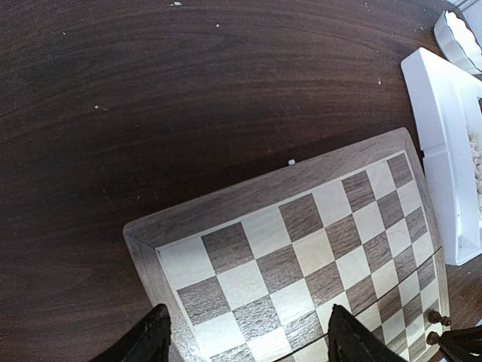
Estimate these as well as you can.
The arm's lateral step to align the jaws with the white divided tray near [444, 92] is 29.2 cm right.
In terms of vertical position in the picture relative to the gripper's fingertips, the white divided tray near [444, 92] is further up.
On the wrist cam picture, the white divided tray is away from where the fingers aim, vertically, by 10.1 cm up.
